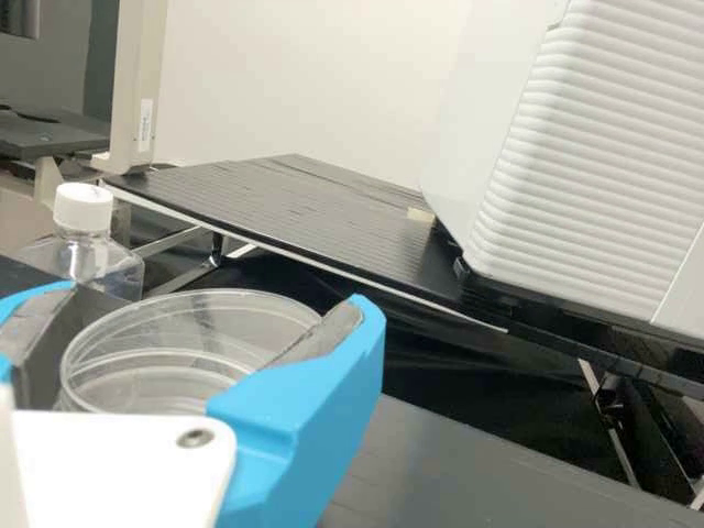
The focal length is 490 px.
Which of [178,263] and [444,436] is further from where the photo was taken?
[178,263]

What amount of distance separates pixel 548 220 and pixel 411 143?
2.895 ft

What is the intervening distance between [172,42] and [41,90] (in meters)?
0.328

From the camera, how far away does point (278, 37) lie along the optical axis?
1184mm

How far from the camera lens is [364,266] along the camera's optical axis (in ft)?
1.469

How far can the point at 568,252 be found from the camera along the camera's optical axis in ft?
1.114

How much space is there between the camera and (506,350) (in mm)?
816

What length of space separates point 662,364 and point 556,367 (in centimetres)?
40.7

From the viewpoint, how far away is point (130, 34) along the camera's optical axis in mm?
435

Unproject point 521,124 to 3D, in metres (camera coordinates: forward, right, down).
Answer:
(0.330, 0.113, -0.092)

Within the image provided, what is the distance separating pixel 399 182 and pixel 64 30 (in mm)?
869

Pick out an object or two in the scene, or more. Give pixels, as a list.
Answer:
- dish (150,386)
- lid (237,304)

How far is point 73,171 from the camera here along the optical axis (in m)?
0.494

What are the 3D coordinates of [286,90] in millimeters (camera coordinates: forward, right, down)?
(1216, -159, -423)

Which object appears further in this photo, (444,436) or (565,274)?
(565,274)

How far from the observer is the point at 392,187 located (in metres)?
1.045

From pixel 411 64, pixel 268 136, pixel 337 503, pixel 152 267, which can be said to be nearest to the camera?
pixel 337 503

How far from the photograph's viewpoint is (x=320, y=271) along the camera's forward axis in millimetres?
927
